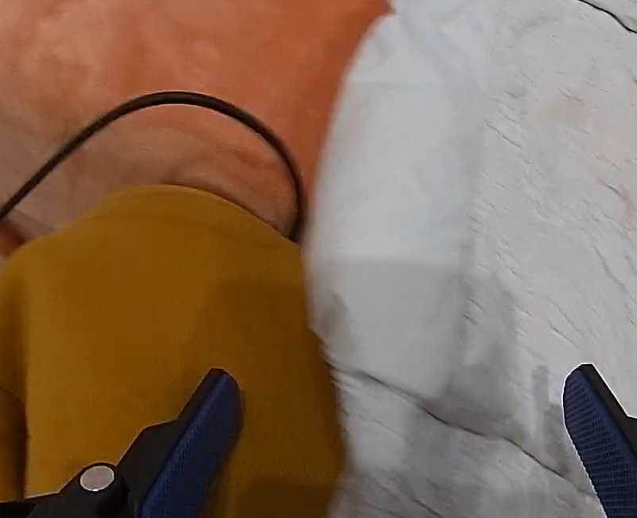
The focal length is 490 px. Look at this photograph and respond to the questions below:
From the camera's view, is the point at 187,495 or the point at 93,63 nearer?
the point at 187,495

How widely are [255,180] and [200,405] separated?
0.107 m

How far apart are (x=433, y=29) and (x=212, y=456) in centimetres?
17.3

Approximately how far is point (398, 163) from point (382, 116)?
21 millimetres

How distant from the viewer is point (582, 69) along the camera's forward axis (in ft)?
0.626

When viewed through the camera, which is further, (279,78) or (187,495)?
(279,78)

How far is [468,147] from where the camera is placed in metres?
0.170

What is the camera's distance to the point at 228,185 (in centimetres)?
18.5

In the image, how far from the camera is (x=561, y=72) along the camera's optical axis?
0.188m

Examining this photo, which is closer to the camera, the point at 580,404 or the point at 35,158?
the point at 580,404

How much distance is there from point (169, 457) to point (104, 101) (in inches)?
6.31

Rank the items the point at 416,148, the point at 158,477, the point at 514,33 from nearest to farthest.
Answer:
the point at 158,477 < the point at 416,148 < the point at 514,33

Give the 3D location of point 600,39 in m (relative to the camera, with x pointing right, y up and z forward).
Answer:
(0.141, 0.114, 0.206)

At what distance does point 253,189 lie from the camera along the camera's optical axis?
0.186 metres

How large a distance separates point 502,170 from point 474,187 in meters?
0.015

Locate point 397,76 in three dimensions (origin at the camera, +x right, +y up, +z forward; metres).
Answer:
(0.028, 0.069, 0.176)

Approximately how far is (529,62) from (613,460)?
17.1 cm

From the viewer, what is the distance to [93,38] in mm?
199

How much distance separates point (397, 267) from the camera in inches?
5.94

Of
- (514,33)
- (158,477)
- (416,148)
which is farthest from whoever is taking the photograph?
(514,33)

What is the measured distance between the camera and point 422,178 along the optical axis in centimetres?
16.2

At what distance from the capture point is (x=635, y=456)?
6.9 cm

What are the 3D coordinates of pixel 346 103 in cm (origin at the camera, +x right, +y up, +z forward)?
(1.0, 5.9, 18.1)
